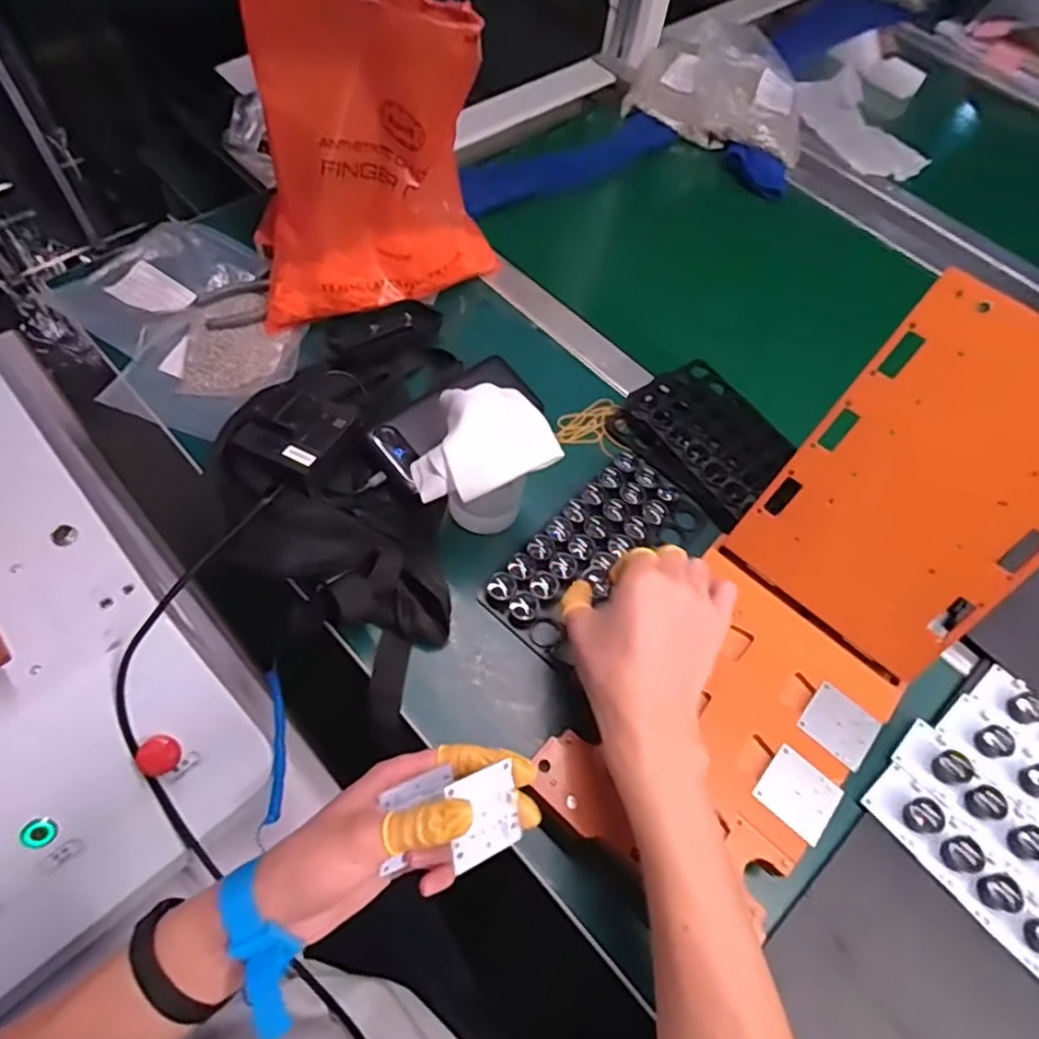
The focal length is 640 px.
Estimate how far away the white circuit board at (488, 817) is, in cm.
34.4
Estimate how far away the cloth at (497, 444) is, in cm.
46.1
